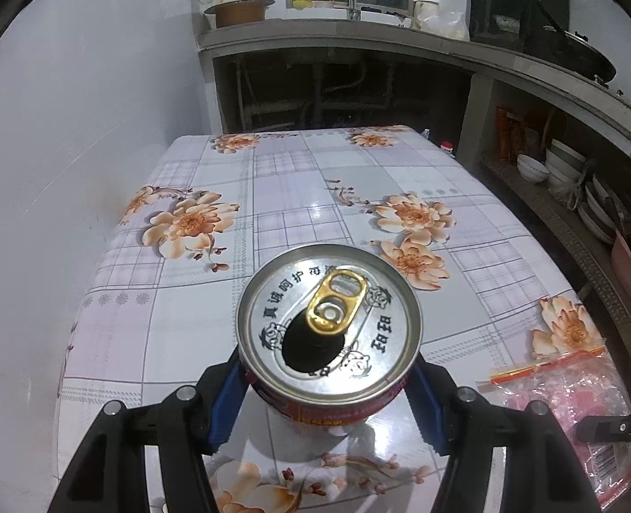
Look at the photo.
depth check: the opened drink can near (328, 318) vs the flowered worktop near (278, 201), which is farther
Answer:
the flowered worktop
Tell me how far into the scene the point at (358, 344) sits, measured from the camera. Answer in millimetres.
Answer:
about 76 mm
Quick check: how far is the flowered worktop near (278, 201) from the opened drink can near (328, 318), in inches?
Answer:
about 10.5 in
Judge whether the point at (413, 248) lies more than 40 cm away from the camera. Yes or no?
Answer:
no
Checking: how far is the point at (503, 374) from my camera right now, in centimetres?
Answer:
about 16.0 cm
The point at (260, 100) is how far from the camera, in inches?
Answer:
about 47.9 in
